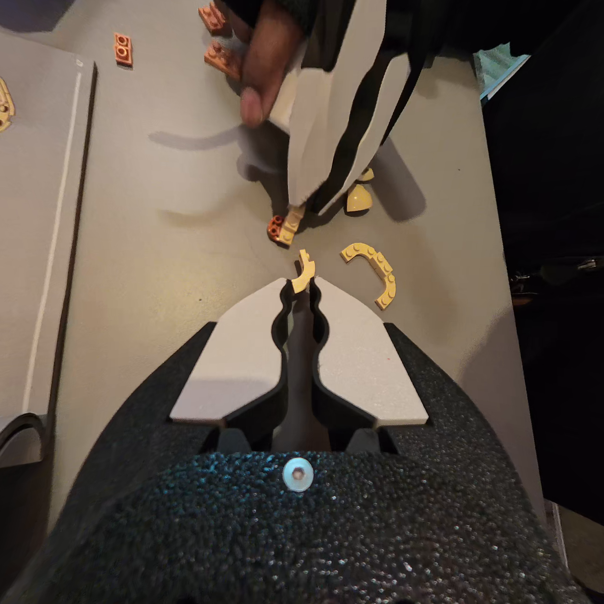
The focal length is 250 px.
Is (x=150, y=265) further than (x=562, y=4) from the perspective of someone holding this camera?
No

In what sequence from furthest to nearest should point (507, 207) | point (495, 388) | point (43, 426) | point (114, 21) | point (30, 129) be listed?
point (507, 207) → point (495, 388) → point (114, 21) → point (30, 129) → point (43, 426)

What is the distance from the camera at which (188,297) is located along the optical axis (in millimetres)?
133

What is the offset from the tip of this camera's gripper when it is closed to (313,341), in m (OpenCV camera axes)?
(0.008, 0.035, 0.010)

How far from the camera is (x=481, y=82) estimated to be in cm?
28.7

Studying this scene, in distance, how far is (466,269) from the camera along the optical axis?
21.3 cm

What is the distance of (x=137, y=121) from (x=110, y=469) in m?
0.170

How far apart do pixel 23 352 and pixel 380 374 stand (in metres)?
0.138

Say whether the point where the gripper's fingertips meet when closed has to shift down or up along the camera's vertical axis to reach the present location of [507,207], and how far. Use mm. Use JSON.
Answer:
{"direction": "up", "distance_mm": 78}

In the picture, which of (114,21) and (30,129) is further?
(114,21)

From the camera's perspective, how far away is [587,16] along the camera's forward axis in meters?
0.186

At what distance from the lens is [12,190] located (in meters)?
0.113

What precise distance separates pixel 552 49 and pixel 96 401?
1.312 ft

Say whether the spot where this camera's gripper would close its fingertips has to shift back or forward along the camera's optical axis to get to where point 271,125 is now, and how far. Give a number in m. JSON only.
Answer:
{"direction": "forward", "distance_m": 0.030}

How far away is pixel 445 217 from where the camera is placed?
0.217 meters

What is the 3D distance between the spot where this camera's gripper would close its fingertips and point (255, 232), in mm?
43

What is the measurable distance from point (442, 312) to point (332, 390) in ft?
0.522

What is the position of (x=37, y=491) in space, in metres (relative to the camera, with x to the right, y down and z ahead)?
(-0.103, 0.074, 0.099)

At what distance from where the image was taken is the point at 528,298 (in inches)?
8.58

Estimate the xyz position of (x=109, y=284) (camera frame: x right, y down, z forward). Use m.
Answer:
(-0.092, -0.009, 0.121)

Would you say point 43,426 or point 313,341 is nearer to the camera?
point 43,426

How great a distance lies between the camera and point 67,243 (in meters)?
0.116

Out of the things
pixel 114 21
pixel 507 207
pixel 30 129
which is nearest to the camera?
pixel 30 129

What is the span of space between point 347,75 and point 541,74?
236 mm

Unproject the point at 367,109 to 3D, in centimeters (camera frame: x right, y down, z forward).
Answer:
(3.5, -10.3, 13.6)

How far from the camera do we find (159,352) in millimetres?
123

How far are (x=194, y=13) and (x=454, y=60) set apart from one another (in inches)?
10.44
